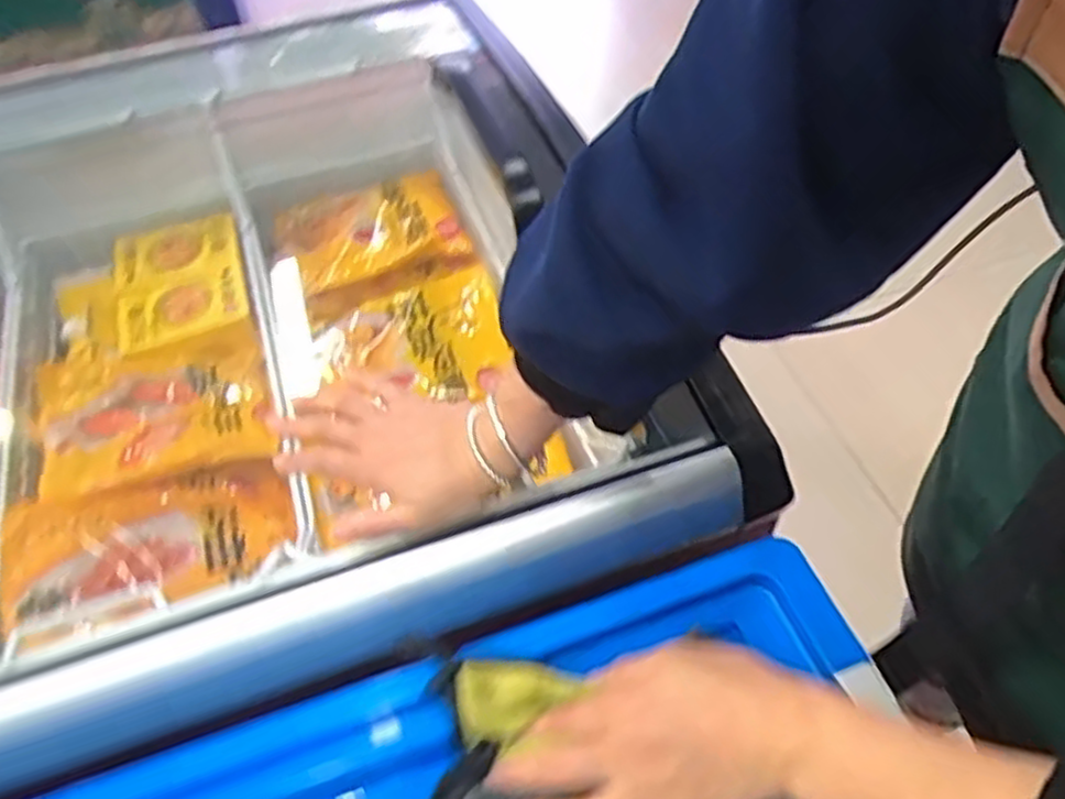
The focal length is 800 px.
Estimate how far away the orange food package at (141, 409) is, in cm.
81.4
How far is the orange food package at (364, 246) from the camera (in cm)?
100.2
